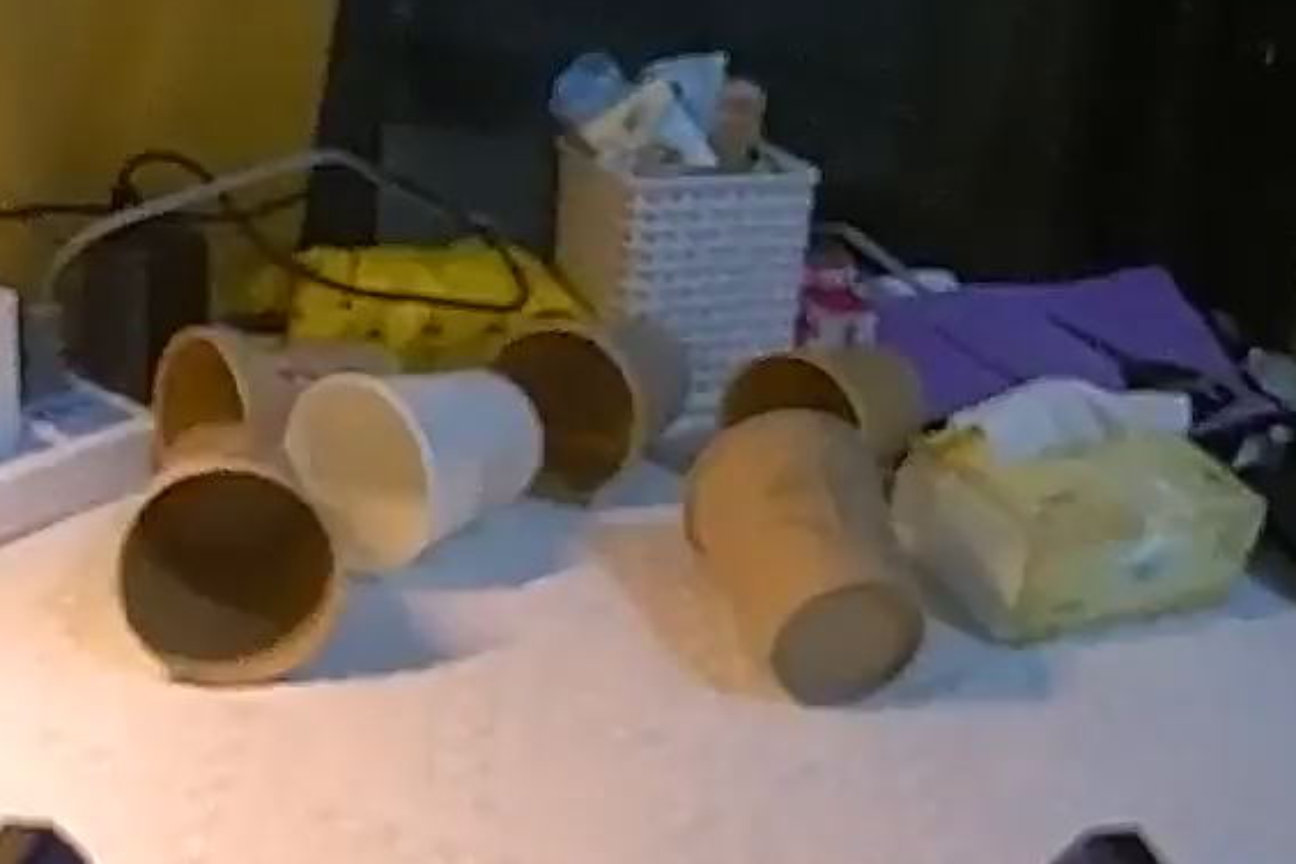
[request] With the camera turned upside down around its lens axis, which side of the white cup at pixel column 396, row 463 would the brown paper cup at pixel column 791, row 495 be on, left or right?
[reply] left
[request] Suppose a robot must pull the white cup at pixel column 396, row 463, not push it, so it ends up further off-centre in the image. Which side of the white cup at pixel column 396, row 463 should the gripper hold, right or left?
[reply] left
